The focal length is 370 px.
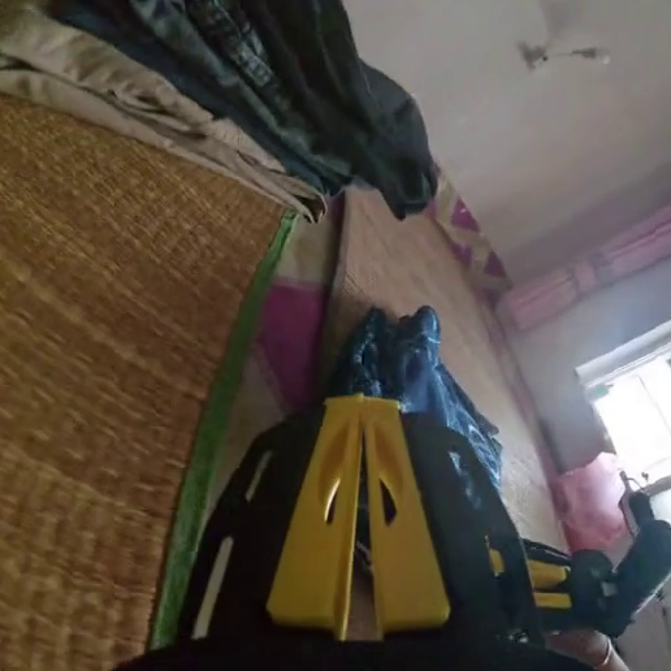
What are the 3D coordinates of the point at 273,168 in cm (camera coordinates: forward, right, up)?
(46.6, -8.4, 22.2)

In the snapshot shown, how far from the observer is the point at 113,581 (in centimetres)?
13.6

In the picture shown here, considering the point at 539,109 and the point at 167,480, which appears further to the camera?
the point at 539,109

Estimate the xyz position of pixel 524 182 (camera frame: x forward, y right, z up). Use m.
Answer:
(2.203, 1.244, 1.082)

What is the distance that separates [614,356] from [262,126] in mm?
2432

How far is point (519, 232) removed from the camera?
2.440 metres

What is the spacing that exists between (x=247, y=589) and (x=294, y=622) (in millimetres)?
12

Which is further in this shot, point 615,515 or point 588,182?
point 588,182

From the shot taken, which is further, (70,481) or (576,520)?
(576,520)

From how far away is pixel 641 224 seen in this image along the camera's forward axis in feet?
6.582

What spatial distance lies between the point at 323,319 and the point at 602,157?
2.666 m

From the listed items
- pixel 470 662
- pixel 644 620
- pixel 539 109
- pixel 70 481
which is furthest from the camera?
pixel 539 109

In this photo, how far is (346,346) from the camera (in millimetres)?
452

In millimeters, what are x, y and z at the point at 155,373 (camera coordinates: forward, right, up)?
(226, -119, -22)

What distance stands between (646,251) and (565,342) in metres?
0.912

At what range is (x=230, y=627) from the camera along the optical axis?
5.2 centimetres

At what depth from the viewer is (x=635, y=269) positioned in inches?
80.25

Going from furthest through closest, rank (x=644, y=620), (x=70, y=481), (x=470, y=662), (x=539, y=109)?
(x=539, y=109) → (x=644, y=620) → (x=70, y=481) → (x=470, y=662)

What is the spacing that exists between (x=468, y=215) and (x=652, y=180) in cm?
150.9

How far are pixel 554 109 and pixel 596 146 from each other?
0.411 metres

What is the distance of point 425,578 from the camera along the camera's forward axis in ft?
0.195

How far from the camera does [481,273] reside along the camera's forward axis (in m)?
2.630

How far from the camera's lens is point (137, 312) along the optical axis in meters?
0.239
